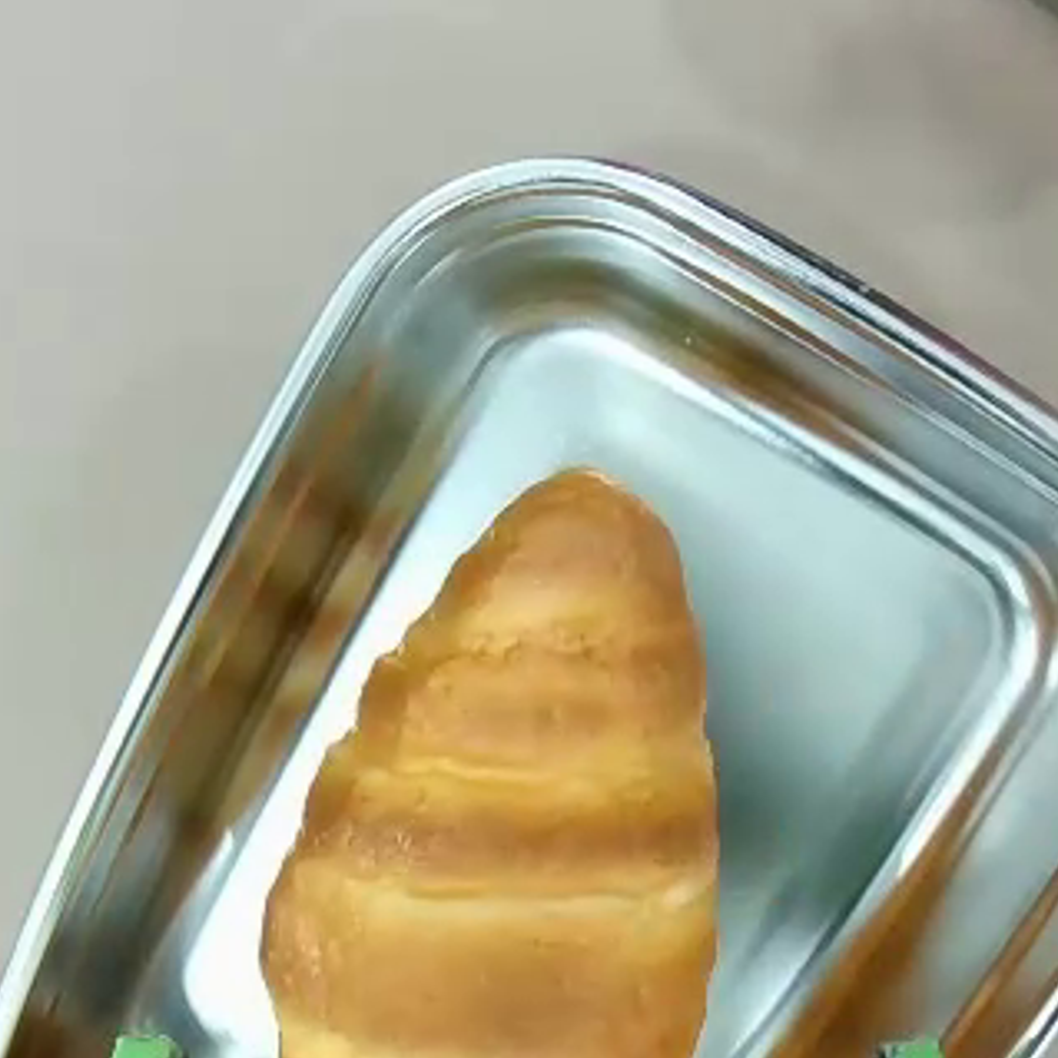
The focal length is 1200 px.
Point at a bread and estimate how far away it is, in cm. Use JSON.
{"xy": [499, 893], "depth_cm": 15.9}
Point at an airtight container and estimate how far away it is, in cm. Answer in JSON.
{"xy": [1049, 578], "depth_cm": 17.8}
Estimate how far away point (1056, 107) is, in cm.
17.2
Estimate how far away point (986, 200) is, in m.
0.176
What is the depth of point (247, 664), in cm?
17.2
